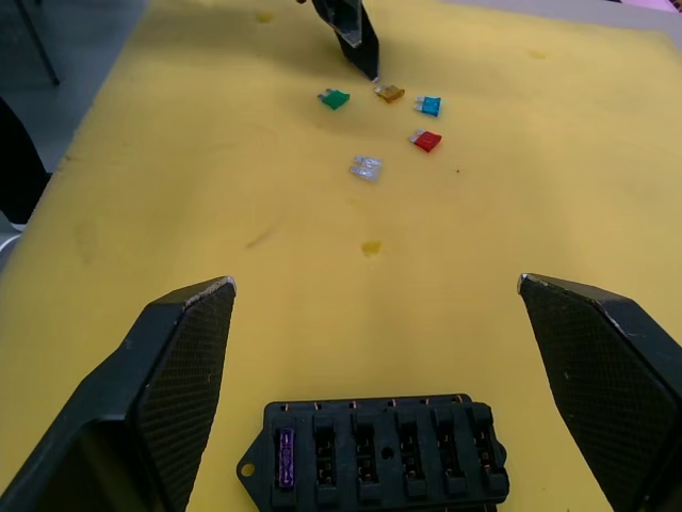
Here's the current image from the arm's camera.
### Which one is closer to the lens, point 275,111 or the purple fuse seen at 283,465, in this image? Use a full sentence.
Out of point 275,111 and the purple fuse seen at 283,465, closest to the camera is the purple fuse seen at 283,465.

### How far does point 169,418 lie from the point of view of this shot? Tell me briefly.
The camera sees point 169,418 at a depth of 2.6 inches.

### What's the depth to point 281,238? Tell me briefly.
Looking through the camera, point 281,238 is about 9.4 inches away.

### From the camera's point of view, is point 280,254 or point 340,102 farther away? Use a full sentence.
Of point 340,102 and point 280,254, the one sitting further away is point 340,102.

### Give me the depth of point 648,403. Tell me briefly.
The camera is separated from point 648,403 by 2.4 inches.

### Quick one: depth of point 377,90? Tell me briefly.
The range from the camera to point 377,90 is 13.0 inches.

